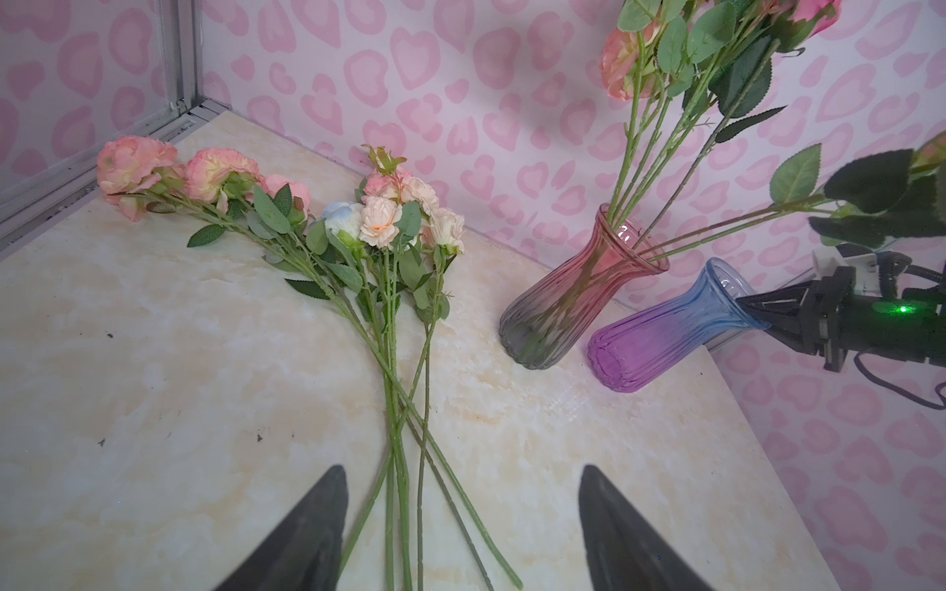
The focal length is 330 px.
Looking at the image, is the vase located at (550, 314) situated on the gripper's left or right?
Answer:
right
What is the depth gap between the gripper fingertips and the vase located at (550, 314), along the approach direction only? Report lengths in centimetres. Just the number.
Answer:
31.1
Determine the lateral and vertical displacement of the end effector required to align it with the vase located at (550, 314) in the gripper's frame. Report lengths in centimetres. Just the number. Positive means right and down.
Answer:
12.1, 12.6
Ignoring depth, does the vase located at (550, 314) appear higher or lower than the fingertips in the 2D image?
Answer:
higher
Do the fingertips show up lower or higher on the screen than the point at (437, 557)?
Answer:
higher
